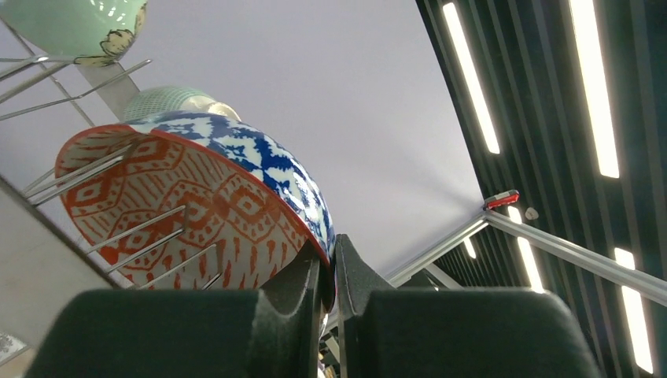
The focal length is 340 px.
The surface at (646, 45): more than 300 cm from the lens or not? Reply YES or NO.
NO
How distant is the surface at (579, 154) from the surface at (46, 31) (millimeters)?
Around 2466 mm, point to point.
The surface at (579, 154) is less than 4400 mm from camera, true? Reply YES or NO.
YES
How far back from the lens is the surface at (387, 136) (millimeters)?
About 862 mm from the camera.
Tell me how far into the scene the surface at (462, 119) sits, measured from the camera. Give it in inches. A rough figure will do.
It's about 115 in away.
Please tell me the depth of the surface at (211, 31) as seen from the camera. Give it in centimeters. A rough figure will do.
It's 70 cm away.
